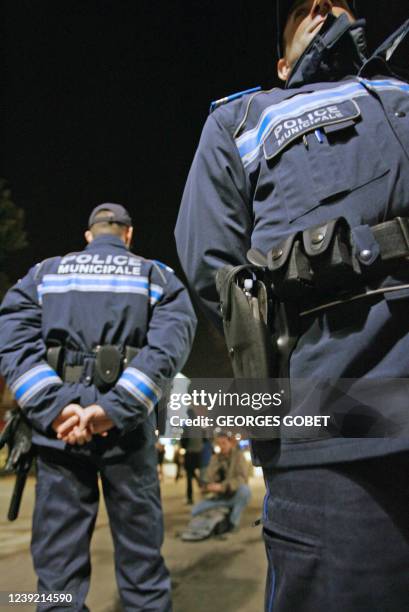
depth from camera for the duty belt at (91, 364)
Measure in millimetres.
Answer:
2533
